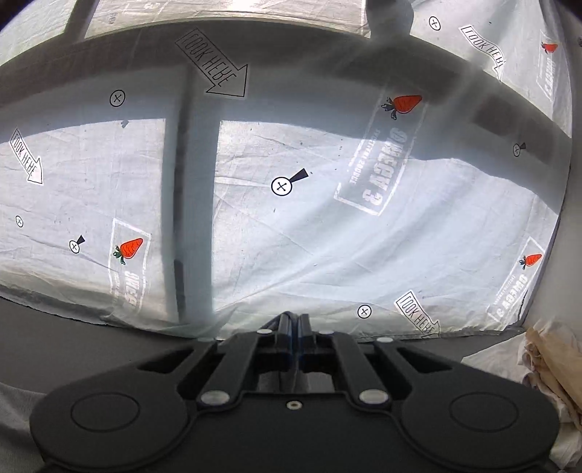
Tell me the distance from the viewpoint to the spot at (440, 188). 40.8 cm
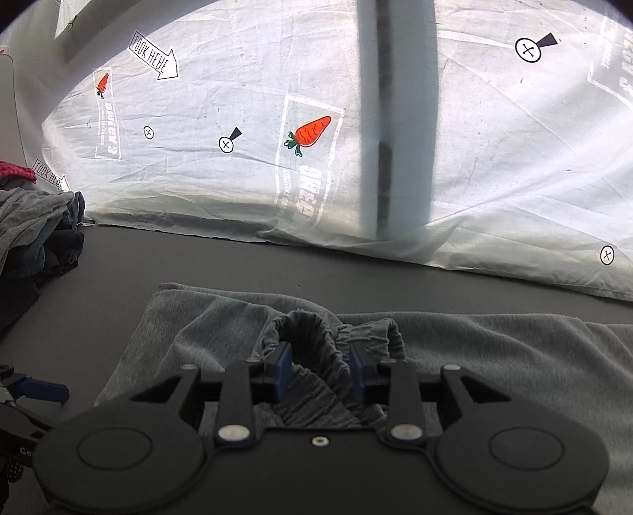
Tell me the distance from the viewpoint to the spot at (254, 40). 27.5 cm
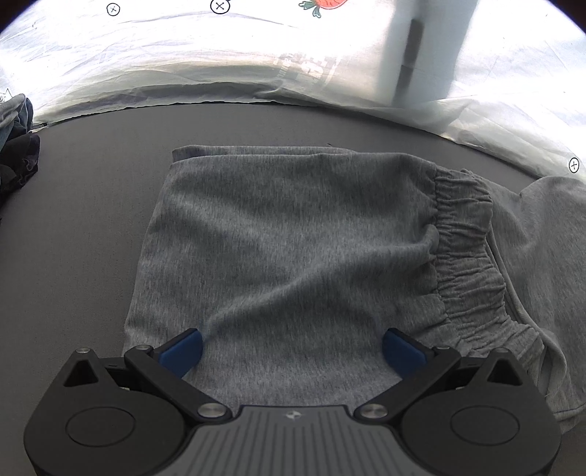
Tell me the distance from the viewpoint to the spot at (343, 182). 18.9 cm
